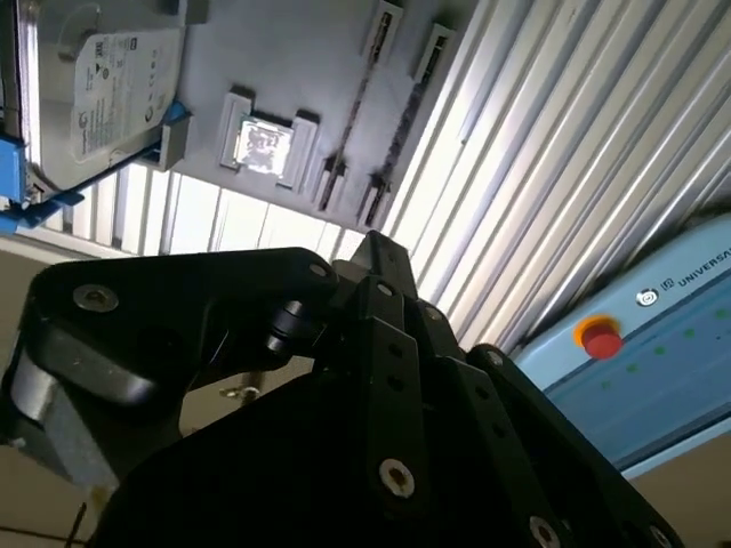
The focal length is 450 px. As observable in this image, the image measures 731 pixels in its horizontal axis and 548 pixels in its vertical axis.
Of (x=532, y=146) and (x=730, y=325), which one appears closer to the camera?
(x=532, y=146)

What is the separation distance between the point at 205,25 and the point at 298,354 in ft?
0.883

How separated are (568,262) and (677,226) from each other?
9.0cm

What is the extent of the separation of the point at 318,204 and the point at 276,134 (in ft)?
0.185

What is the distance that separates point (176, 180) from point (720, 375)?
50.4 cm

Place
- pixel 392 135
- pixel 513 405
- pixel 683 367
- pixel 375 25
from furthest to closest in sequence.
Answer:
pixel 683 367 → pixel 392 135 → pixel 375 25 → pixel 513 405

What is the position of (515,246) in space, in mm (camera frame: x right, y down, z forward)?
(127, -23, 380)

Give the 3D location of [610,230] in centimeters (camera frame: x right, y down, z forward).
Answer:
(20.3, -3.6, 37.1)

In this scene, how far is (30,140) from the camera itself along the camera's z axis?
0.186 metres

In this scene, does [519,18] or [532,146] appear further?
[532,146]

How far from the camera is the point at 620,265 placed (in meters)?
0.388

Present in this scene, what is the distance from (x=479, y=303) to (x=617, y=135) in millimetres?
173

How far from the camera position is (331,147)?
328 millimetres

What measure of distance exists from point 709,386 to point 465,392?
454mm

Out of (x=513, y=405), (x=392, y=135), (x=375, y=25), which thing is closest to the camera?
(x=513, y=405)

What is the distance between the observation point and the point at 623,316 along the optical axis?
374 millimetres

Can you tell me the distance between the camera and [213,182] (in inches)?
13.54

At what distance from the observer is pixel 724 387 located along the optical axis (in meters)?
0.416

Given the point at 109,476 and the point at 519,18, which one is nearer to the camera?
the point at 109,476

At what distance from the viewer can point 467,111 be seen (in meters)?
0.324

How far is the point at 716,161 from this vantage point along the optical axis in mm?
340

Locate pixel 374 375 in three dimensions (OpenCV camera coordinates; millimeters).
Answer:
(2, 18, 80)

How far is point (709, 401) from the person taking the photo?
1.402 feet
